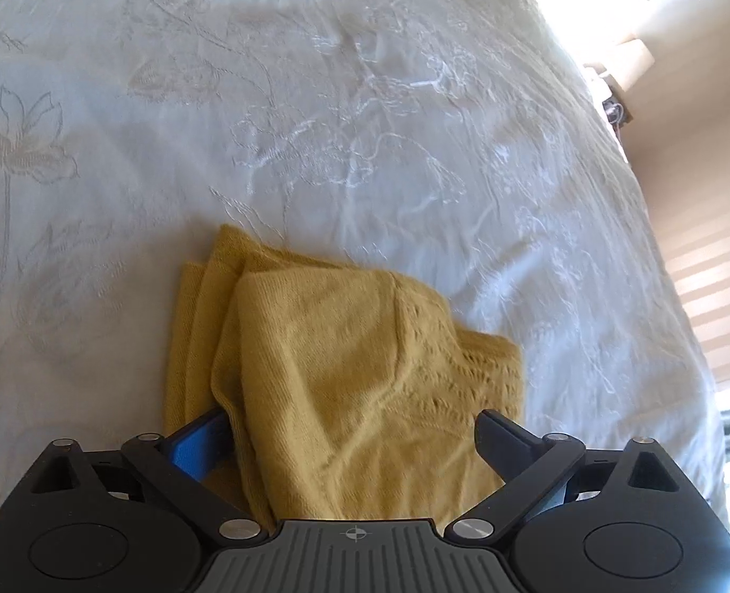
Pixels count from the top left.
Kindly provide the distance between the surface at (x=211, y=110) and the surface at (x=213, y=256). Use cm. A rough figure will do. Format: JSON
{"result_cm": 9}
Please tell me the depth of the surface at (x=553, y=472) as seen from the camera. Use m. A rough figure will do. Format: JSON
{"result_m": 0.07}
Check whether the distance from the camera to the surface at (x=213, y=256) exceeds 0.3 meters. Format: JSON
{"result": false}
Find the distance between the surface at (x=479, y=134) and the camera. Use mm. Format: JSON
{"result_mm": 366}
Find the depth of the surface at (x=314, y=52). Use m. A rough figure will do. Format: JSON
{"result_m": 0.25}
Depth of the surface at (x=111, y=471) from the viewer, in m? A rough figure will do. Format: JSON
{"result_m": 0.07}
